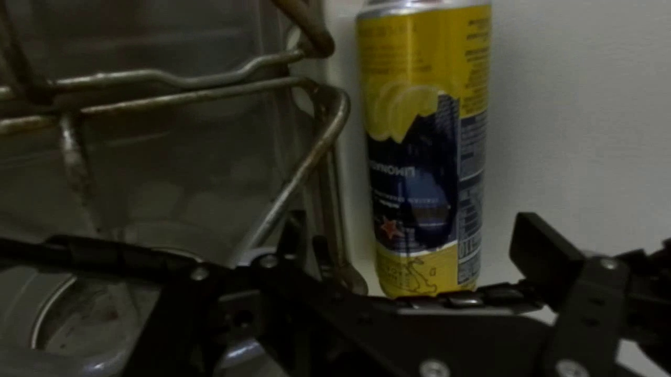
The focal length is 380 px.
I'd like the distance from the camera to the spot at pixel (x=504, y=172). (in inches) About 9.1 in.
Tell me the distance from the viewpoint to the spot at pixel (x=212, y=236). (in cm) About 19.4 cm.
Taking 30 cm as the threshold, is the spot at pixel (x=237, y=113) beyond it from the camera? No.
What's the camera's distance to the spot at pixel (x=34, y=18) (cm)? About 13.4 cm.
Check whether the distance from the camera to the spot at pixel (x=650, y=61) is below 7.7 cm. No.
